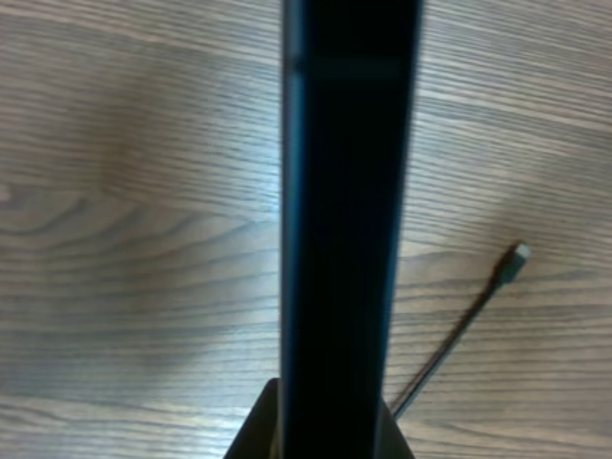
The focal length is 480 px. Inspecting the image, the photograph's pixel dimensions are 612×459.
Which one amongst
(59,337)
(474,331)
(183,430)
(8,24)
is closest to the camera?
(8,24)

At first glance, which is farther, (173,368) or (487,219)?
(487,219)

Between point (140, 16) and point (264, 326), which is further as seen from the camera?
point (264, 326)

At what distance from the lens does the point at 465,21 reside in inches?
11.35

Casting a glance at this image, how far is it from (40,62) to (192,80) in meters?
0.08

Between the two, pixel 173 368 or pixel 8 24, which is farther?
pixel 173 368

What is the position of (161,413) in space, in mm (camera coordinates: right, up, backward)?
(-89, -114, -293)

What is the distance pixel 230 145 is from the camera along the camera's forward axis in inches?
10.86

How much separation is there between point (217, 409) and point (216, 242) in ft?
0.35

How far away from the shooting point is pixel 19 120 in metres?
0.26

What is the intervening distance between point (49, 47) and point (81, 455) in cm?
23.7

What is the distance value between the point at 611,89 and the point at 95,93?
31.9cm

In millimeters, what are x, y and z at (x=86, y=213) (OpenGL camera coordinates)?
(-123, 9, -268)

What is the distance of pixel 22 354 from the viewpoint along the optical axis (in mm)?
274

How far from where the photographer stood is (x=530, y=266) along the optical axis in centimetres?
32.2

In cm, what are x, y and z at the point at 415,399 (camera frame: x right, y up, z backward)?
(7.4, -11.5, -32.3)

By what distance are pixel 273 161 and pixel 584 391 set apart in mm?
281

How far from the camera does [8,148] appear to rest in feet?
0.84

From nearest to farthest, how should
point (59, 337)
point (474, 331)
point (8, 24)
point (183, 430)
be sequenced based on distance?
point (8, 24) < point (59, 337) < point (183, 430) < point (474, 331)

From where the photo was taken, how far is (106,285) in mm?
276

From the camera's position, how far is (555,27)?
0.30 metres

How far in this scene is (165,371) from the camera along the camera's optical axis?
29.0 centimetres

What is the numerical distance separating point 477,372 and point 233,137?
225 millimetres
